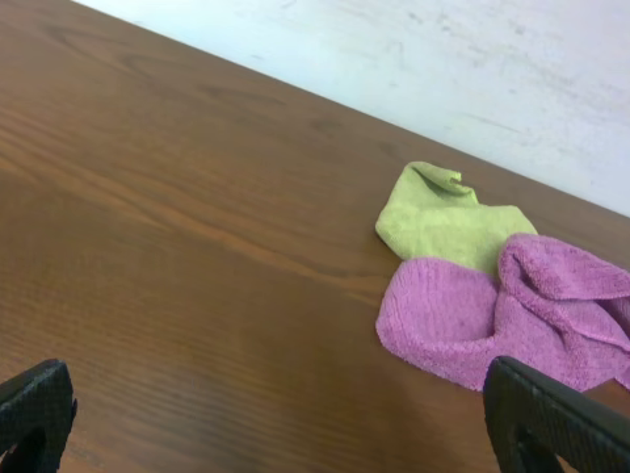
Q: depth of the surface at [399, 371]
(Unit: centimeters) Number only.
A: 30
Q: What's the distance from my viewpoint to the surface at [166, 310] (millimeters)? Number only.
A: 265
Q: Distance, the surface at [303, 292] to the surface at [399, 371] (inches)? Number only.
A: 3
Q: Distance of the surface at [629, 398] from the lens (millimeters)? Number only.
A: 369
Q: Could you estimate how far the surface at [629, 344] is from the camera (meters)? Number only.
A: 0.36
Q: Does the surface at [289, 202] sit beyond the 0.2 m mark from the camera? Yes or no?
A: Yes
